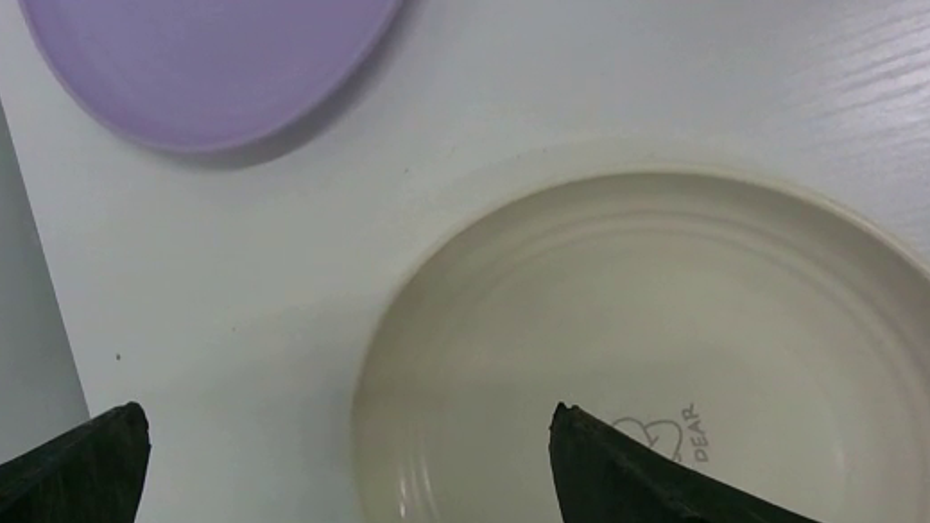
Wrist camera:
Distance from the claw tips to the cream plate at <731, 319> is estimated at 136 mm.
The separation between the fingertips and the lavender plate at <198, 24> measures 208 mm.
